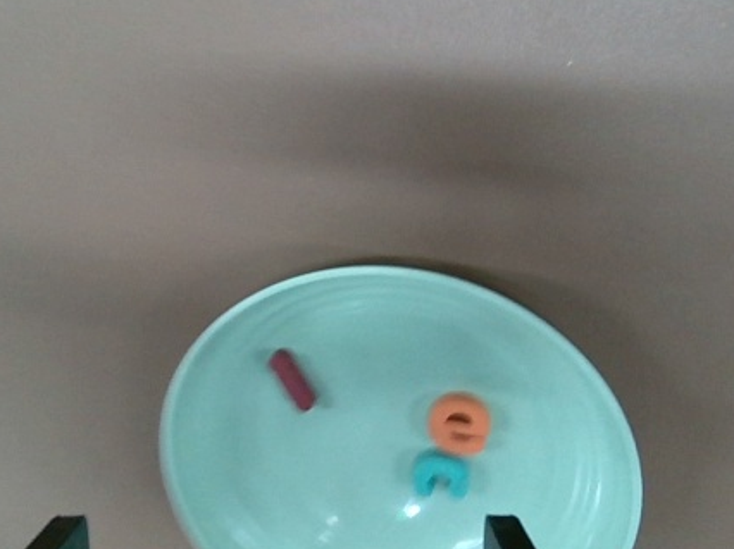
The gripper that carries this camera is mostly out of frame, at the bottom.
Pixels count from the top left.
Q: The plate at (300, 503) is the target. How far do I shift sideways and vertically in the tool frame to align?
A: left by 0.4cm and down by 5.5cm
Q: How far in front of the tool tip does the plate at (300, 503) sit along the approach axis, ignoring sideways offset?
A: 13.9cm
